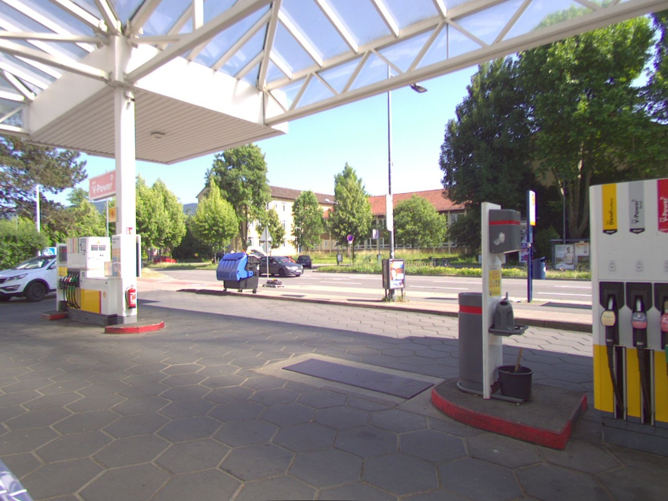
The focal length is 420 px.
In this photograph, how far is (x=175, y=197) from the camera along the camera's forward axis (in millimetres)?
49008

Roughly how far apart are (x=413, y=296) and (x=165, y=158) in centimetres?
1044

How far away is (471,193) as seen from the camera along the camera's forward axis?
4012 cm

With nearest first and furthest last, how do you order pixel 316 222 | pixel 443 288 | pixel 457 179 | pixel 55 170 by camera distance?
pixel 443 288
pixel 55 170
pixel 457 179
pixel 316 222

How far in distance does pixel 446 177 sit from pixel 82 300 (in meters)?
37.2

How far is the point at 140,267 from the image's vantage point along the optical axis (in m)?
8.61

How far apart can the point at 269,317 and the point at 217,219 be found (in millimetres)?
32721

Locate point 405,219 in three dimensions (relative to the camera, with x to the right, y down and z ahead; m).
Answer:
(9.85, -4.14, 58.29)

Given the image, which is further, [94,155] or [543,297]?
[543,297]

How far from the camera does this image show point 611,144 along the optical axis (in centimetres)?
3531

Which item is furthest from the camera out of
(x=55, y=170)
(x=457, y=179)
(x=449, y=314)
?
(x=457, y=179)

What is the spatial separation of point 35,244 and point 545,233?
4122 cm

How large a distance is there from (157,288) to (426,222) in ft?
145

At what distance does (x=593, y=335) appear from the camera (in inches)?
308

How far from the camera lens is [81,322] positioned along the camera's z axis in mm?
9473

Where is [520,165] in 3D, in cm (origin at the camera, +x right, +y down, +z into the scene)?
(1656, -739, 3787)

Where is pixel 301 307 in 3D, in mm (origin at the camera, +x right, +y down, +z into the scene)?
(-932, 1572, 11854)

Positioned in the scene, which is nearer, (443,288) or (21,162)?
(443,288)

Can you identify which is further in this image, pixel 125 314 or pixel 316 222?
pixel 316 222

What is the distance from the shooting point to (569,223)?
1709 inches

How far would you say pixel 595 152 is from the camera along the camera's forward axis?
119ft

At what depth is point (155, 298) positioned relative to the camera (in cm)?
1523

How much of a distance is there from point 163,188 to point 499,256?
38.1m
